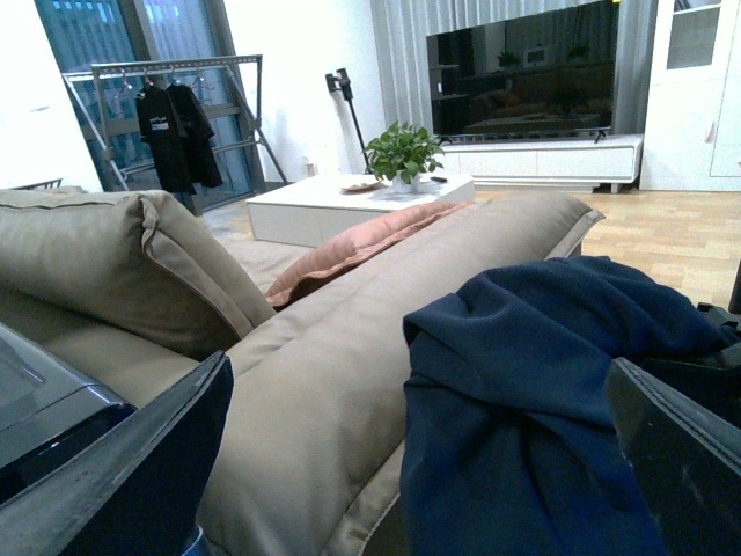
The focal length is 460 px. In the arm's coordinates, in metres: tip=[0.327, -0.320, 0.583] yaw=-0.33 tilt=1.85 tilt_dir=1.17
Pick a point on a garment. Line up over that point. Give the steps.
Garment: at (515, 468)
Going straight down, the gripper lands: below the picture
Offset right in the picture ~ 0.044 m
Offset up in the picture ~ 0.128 m
Picture right, in the arm's axes = (cos(yaw), sin(yaw)) = (cos(-0.33), sin(-0.33)) = (0.946, -0.324)
Picture up, in the arm's axes = (-sin(yaw), cos(yaw)) = (0.324, 0.946)
Move = offset right * picture right + offset up * picture up = 0.044 * (0.946, -0.324) + 0.128 * (0.324, 0.946) = (0.083, 0.107) m
Goal = tip + move = (0.327, -0.320) + (0.083, 0.107) = (0.410, -0.213) m
Length of the move = sqrt(0.083**2 + 0.107**2) = 0.135 m
Lined up to begin with (within 0.02 m)? 0.135 >= 0.02, so no
